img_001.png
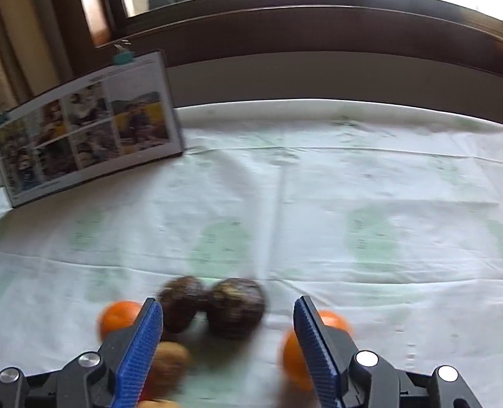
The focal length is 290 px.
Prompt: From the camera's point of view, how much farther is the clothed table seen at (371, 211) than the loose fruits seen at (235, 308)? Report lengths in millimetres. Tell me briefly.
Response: That's about 81 mm.

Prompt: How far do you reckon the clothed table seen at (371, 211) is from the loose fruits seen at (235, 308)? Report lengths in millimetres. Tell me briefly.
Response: 150 mm

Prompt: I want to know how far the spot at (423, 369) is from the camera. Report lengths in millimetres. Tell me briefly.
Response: Estimated at 127 mm.

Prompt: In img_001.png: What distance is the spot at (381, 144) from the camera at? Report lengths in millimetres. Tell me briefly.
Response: Estimated at 325 mm.

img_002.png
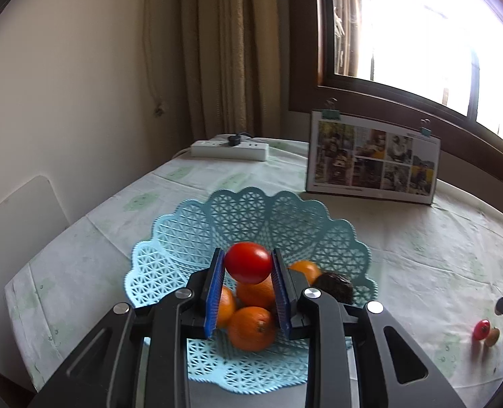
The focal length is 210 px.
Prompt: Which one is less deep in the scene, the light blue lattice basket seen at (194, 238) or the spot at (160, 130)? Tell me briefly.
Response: The light blue lattice basket seen at (194, 238), I think.

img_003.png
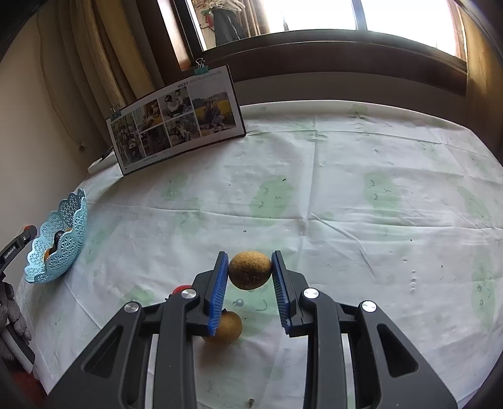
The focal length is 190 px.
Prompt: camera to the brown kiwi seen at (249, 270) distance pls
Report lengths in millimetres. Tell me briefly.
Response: About 112 mm.

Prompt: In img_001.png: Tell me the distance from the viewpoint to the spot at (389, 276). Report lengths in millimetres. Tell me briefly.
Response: Its depth is about 185 mm.

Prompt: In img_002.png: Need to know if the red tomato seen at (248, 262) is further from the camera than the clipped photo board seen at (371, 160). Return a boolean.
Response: false

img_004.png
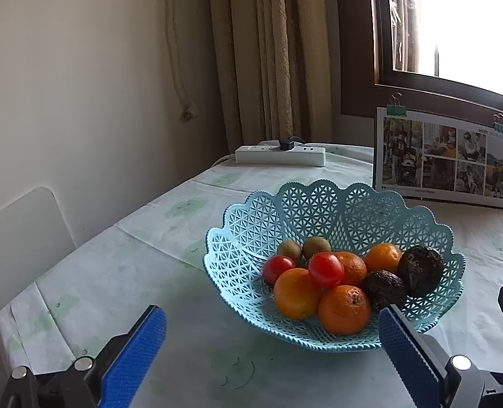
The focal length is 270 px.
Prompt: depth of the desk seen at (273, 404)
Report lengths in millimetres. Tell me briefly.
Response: The desk seen at (273, 404) sits about 132 mm away.

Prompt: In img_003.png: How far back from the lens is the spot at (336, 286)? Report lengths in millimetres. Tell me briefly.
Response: Roughly 122 mm from the viewpoint.

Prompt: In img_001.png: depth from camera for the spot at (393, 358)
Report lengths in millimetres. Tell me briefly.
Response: Looks like 137 mm.

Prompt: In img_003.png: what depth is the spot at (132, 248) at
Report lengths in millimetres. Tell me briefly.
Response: 201 mm.

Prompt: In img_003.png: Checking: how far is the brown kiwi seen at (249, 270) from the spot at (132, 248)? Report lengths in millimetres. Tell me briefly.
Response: About 170 mm.

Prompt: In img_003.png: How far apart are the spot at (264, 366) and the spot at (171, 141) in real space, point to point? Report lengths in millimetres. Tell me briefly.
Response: Roughly 375 mm in a straight line.

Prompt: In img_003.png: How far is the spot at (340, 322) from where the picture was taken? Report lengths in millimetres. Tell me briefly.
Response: About 64 mm.

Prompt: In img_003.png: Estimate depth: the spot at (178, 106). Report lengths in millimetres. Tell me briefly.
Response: 310 mm or so.

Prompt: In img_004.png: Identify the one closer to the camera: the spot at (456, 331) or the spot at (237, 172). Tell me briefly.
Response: The closer one is the spot at (456, 331).

